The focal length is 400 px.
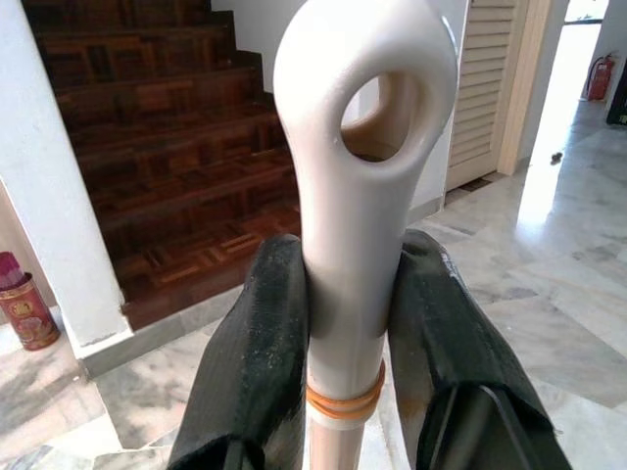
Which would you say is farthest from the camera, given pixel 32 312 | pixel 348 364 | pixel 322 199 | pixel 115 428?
pixel 32 312

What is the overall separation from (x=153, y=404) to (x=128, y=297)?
0.286 meters

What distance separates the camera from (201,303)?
1.192m

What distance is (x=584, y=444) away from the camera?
86.4 centimetres

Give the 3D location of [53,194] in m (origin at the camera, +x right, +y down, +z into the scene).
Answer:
(-0.554, -0.085, 0.846)

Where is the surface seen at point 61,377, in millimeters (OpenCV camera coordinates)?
(-687, 388, 1084)

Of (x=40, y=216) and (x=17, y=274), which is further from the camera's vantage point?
(x=17, y=274)

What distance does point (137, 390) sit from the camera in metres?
1.026

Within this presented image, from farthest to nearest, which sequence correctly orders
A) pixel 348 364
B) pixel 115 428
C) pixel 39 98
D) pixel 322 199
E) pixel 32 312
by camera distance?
pixel 32 312
pixel 115 428
pixel 39 98
pixel 348 364
pixel 322 199

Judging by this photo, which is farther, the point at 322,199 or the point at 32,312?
the point at 32,312

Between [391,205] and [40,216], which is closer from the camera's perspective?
[391,205]

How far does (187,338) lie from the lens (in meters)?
1.186

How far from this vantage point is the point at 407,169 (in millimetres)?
69

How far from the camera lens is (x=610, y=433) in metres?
0.884

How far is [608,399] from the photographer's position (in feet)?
3.138

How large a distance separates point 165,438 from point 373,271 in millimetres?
1007

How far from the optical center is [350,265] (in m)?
0.077

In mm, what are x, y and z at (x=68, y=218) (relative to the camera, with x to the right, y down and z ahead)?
(-541, -34, 877)

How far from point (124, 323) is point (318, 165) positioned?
1.141 meters

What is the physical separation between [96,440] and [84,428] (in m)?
0.053

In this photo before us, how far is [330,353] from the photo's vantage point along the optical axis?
0.089 meters
